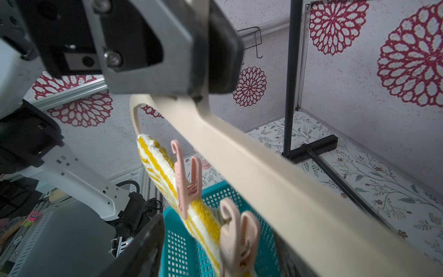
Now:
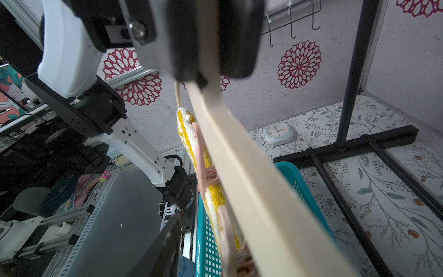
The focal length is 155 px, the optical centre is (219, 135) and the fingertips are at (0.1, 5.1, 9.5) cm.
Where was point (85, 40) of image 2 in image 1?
[15, 69]
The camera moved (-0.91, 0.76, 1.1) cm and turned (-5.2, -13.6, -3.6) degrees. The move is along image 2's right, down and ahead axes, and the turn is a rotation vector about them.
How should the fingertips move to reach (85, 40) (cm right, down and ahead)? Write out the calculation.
Same point in image 1: (15, 69)
Lens distortion: small, but non-square pixels can throw off triangulation
Depth: about 20.5 cm
Right of the camera: about -17.9 cm
Down from the camera: about -11.7 cm
From the fingertips = (right, down, depth) - fingertips = (-17.9, -11.7, 20.5) - (0.1, 5.1, 9.5) = (-18.0, -16.8, 11.0) cm
Between the fingers? no
